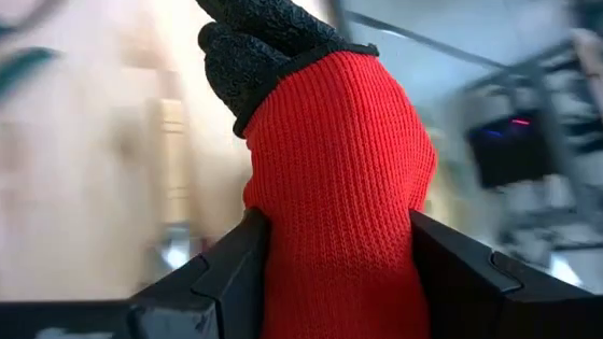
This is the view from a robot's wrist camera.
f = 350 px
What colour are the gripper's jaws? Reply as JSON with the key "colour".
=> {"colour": "black"}
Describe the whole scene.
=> A knitted item in red and black, which looks like a glove, is held close to the camera between the dark jaws of a gripper. Behind it is a blurred pale surface with a few indistinct objects on it. On the right there is a blurry grey area with a dark object showing small lit spots.
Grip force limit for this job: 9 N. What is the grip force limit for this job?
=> The grip force limit is 9 N.
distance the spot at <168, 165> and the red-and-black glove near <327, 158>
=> 0.219 m.
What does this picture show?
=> It shows a close view of a red and black knitted item, apparently a glove, between a gripper's jaws, with a blurred background.
